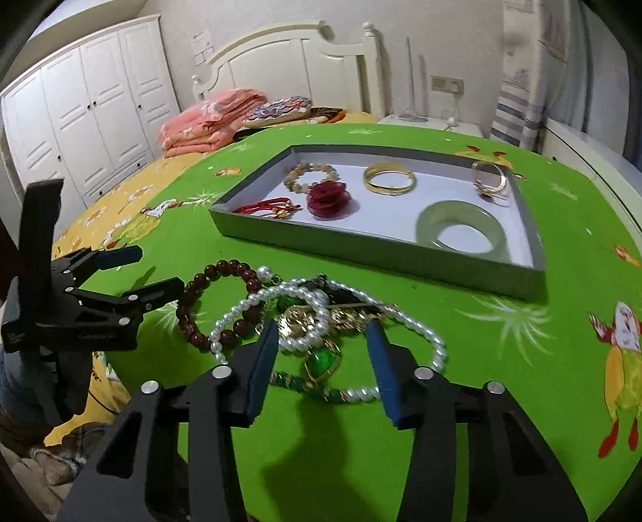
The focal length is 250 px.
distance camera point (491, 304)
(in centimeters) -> 13.9 cm
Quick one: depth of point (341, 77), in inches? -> 43.2 in
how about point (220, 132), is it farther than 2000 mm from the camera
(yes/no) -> no
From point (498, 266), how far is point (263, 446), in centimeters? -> 17.3 cm
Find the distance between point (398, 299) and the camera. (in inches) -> 6.2 in
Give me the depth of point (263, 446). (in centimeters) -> 10.4 cm
